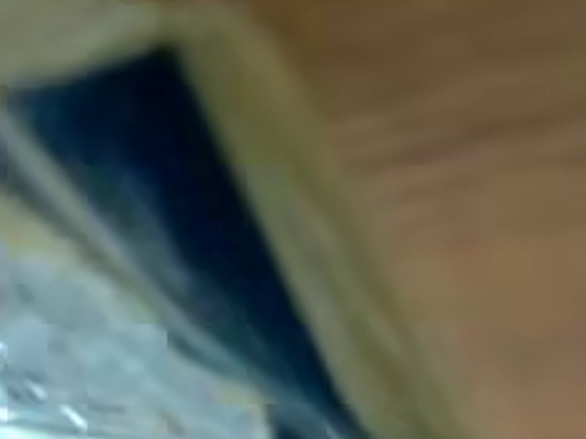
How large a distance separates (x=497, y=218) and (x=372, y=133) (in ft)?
0.125

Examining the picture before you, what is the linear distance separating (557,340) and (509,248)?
0.105 feet

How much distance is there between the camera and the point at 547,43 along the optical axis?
176mm

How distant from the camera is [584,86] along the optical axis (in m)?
0.178

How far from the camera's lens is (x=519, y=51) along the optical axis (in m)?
0.179

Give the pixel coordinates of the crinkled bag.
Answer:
[108, 345]

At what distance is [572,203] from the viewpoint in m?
0.192

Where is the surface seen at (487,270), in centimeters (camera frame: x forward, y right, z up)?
(21.1, 5.2, -1.4)

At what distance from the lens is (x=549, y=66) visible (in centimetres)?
17.8

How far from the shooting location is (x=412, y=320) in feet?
0.747

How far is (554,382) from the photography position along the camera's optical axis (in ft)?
0.727

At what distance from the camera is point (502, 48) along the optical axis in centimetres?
18.1

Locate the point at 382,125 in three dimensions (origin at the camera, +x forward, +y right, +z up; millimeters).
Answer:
(201, 23, 23)
